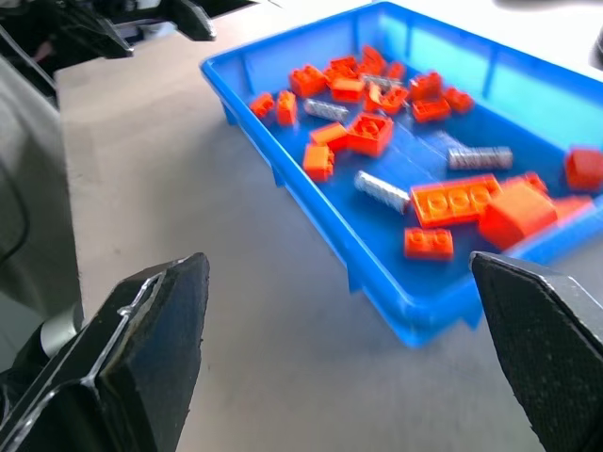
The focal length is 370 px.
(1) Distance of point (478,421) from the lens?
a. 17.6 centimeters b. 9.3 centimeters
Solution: a. 17.6 centimeters
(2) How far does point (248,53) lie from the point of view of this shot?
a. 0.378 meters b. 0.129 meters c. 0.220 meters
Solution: a. 0.378 meters
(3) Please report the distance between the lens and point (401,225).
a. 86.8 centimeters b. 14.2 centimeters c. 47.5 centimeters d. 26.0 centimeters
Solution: d. 26.0 centimeters
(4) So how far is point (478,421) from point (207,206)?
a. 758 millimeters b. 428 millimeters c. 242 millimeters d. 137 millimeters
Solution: c. 242 millimeters
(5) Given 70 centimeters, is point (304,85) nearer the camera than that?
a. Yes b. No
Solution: a. Yes
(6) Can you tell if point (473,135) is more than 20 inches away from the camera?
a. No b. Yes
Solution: a. No
